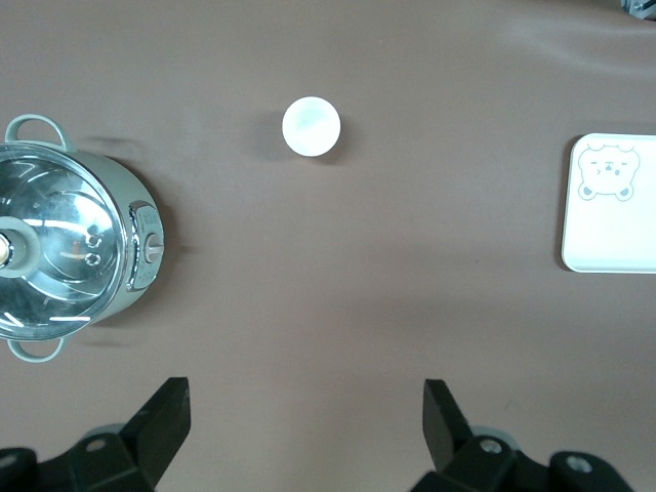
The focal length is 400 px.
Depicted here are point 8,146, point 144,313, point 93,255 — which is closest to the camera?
point 8,146

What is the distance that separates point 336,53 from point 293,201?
0.231 m

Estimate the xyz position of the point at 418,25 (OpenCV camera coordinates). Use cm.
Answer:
(13.2, -34.1, 59.7)

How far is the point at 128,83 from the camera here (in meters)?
0.586

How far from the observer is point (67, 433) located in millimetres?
643

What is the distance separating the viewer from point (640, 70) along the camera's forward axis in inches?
24.41

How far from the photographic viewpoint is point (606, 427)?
2.257ft

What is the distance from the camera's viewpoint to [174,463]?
2.160 feet

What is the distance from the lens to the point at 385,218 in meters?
0.628

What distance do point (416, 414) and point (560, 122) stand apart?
1.736 feet

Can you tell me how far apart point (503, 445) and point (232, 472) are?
68.1cm

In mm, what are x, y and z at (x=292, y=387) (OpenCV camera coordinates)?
(-64, 226, 652)

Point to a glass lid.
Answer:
(71,246)

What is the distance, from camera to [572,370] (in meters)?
0.673

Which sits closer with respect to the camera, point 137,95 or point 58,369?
point 137,95

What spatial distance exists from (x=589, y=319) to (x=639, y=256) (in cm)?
12.9

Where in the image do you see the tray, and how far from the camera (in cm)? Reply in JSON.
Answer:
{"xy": [612, 231], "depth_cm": 64.3}

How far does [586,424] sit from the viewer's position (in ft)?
2.249

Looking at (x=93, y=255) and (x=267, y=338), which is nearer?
(x=93, y=255)
